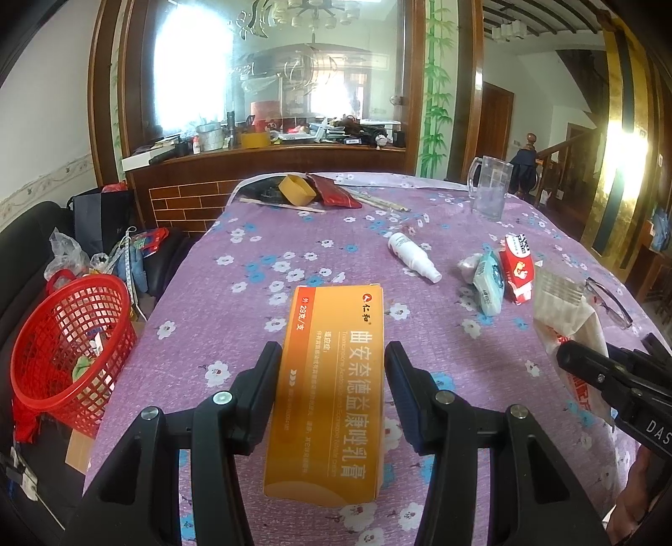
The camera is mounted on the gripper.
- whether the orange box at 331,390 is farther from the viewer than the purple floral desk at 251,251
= Nope.
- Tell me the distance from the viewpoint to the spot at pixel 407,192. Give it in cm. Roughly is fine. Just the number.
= 65
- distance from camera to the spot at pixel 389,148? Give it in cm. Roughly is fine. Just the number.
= 83
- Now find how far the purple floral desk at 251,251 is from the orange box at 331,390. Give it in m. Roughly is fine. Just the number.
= 0.30
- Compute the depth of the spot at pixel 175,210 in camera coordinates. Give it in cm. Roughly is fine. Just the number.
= 93
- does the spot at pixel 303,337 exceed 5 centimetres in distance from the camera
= Yep.
